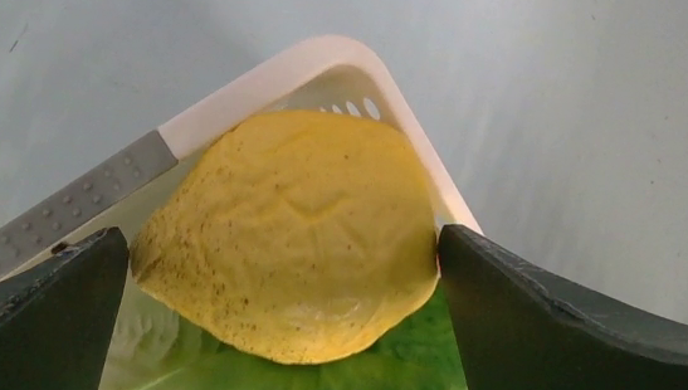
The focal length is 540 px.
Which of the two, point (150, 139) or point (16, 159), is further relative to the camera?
point (16, 159)

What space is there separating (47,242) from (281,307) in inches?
2.61

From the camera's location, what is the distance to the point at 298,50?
151mm

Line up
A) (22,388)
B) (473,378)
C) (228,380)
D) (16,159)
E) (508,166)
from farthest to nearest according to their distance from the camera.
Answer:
(508,166), (16,159), (228,380), (473,378), (22,388)

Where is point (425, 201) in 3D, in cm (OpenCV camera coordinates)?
(2.1, 0.2, 14.5)

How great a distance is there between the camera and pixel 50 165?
21.0cm

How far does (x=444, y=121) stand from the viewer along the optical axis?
0.258 m

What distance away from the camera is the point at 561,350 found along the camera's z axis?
89 millimetres

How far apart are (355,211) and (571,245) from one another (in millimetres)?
190

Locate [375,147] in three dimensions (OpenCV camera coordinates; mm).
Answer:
(8, -12, 143)

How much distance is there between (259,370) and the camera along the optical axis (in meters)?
0.153

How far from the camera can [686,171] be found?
0.300 m

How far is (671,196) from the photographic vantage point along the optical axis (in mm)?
299

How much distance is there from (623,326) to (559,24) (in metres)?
0.220

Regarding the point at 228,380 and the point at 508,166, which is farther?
the point at 508,166

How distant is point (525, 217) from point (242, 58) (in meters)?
0.156

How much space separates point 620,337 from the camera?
77 mm
